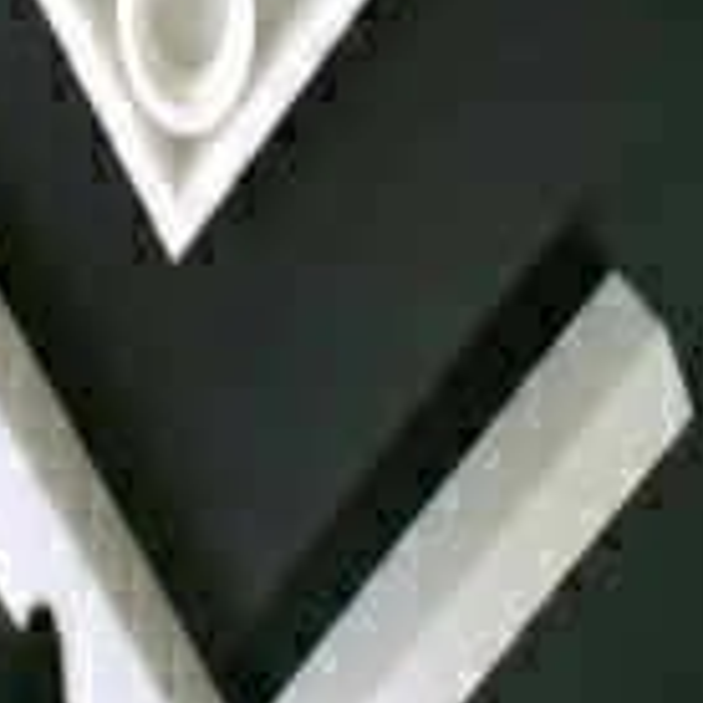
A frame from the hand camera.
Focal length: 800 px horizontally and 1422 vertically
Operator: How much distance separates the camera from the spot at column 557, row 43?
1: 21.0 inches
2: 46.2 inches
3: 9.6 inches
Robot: 3
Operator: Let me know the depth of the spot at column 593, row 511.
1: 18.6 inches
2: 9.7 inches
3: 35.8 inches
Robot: 2
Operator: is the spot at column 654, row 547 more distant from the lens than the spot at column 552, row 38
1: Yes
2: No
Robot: 1
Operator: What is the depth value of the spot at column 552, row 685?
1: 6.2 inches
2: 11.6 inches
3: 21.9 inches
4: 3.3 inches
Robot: 2
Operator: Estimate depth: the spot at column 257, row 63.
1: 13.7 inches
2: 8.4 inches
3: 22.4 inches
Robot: 2
